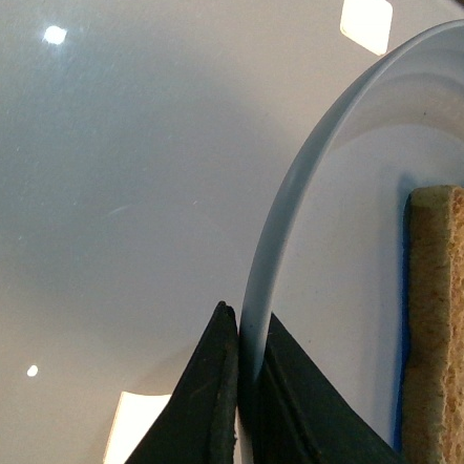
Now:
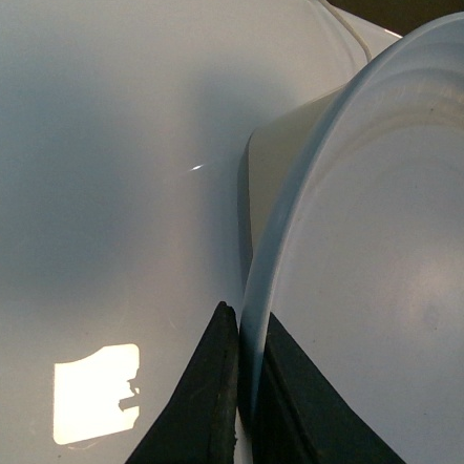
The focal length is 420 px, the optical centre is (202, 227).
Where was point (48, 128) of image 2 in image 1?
hidden
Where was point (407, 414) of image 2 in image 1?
out of view
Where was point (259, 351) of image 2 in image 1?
on the gripper
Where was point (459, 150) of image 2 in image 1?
out of view
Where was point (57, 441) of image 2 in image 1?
out of view
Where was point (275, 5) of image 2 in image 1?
out of view
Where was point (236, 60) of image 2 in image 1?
out of view
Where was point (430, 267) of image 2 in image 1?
out of view
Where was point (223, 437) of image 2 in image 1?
on the gripper
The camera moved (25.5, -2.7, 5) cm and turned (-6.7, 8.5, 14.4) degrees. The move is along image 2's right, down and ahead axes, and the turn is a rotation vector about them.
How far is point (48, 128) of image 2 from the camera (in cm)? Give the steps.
In image 1: hidden, so can't triangulate
Estimated depth: about 35.3 cm
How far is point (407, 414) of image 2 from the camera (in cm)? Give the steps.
In image 1: out of view, so can't triangulate
Estimated depth: about 14.6 cm
